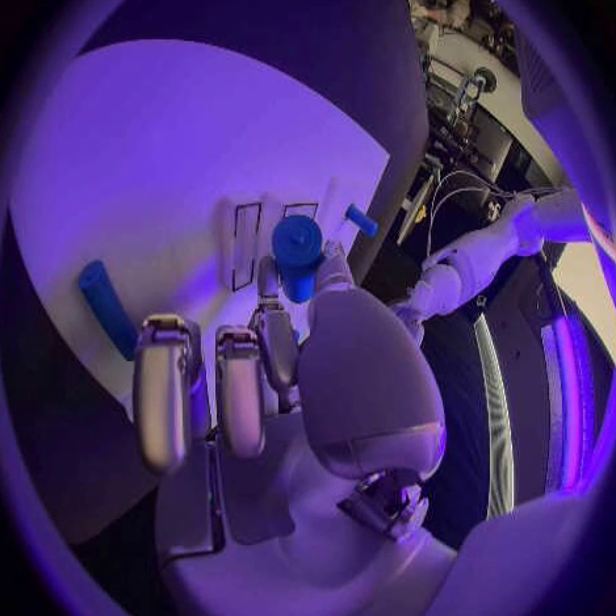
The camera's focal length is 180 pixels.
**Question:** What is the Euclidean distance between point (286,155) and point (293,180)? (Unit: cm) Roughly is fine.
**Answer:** 2 cm

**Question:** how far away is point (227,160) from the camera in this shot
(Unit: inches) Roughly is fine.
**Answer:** 3 in

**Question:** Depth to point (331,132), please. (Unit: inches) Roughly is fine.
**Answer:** 5 in

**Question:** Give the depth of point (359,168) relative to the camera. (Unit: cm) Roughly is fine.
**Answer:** 19 cm

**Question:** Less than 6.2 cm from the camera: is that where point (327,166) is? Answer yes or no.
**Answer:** No

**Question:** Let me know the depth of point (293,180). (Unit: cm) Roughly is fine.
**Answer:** 13 cm

